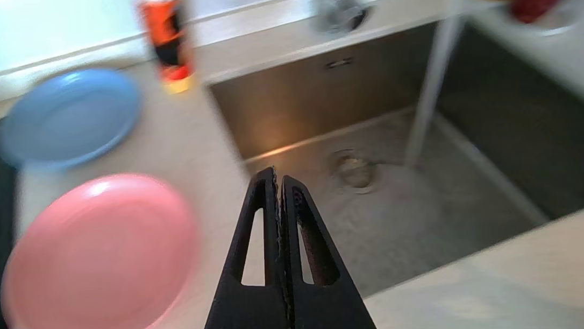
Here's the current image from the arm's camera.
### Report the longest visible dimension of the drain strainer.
9.9 centimeters.

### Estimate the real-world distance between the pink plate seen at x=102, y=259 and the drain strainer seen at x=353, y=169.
50.8 centimeters.

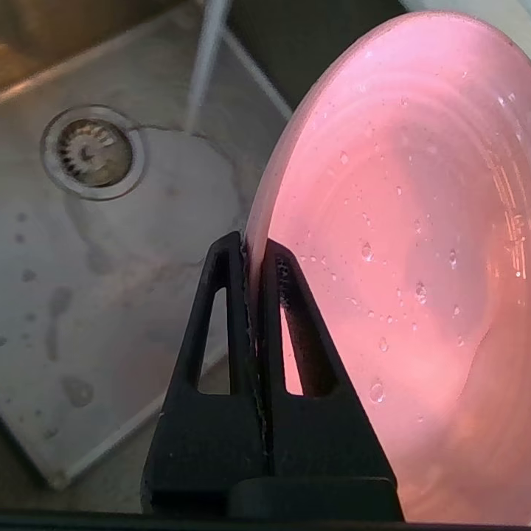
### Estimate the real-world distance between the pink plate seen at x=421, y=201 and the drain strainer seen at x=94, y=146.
42.9 centimeters.

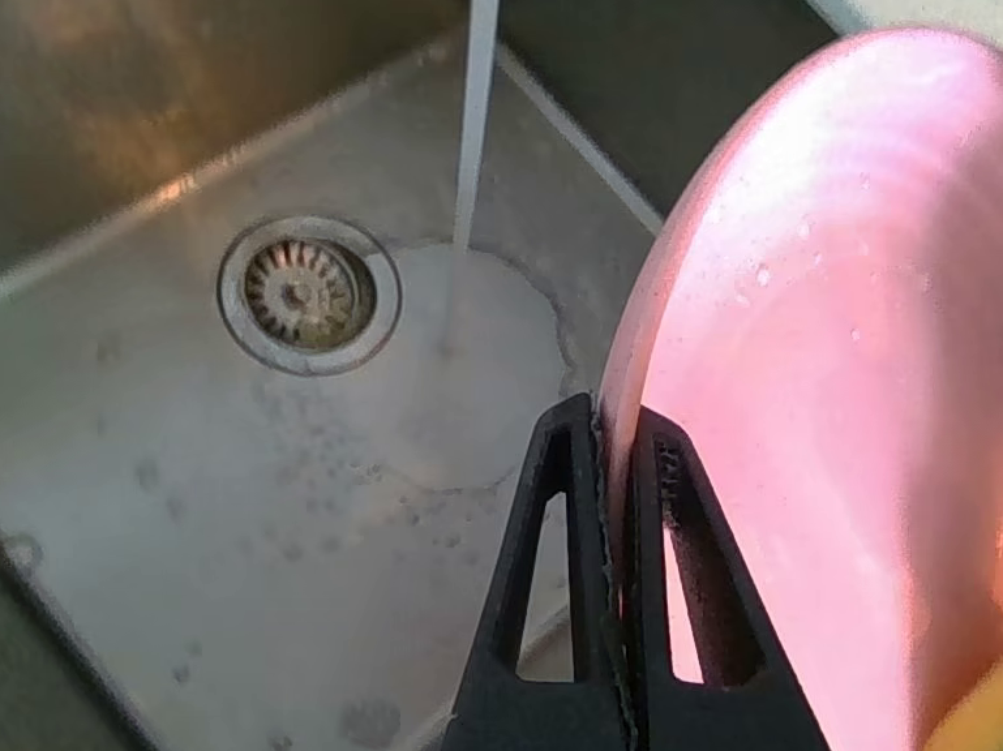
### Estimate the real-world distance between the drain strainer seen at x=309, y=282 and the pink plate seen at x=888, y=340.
43.9 centimeters.

